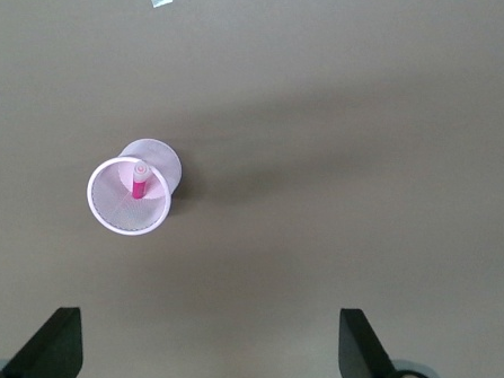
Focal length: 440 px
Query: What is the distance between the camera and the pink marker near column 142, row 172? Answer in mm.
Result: roughly 450 mm
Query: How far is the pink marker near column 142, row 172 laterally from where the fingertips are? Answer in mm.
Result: 91 mm to the left
